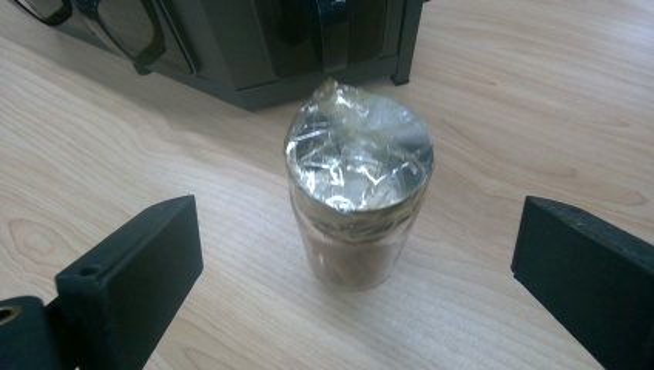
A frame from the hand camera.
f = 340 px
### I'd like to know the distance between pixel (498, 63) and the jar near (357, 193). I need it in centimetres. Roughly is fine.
24 cm

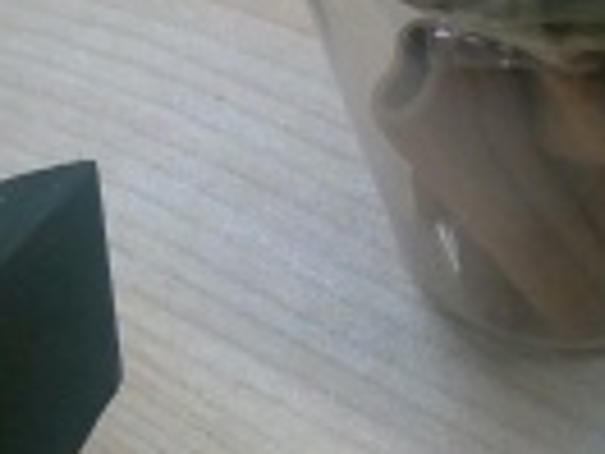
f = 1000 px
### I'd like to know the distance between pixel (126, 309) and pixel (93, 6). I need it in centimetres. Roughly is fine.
6 cm

